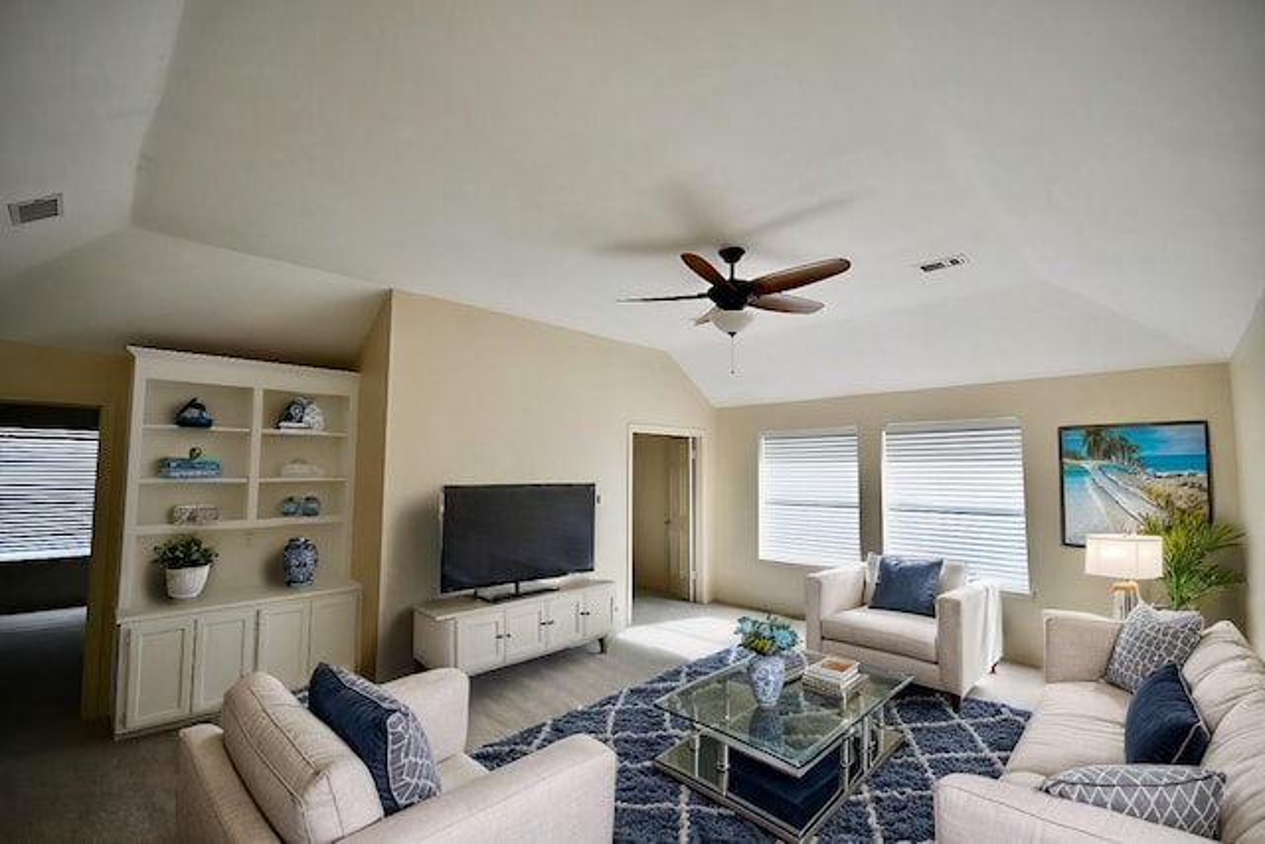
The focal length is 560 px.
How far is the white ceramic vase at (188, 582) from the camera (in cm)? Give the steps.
Edge pixels: (165, 575), (209, 575)
Actual span: about 28.0 cm
Apparent span = 209 - 165 = 44 px
Depth = focal length * actual span / apparent span = 560 * 28.0 / 44 = 356.4 cm
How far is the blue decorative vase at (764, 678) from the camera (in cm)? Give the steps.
Edge pixels: (767, 655), (767, 707)
Actual span: about 25.7 cm
Apparent span = 707 - 655 = 52 px
Depth = focal length * actual span / apparent span = 560 * 25.7 / 52 = 276.8 cm
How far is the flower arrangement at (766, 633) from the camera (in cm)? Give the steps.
Edge pixels: (736, 636), (798, 634)
Actual span: about 31.2 cm
Apparent span = sqrt((798 - 736)^2 + (636 - 634)^2) = 62 px
Depth = focal length * actual span / apparent span = 560 * 31.2 / 62 = 281.8 cm
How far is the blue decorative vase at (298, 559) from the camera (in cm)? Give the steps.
Edge pixels: (300, 536), (300, 587)
Actual span: about 35.7 cm
Apparent span = 587 - 536 = 51 px
Depth = focal length * actual span / apparent span = 560 * 35.7 / 51 = 392.0 cm
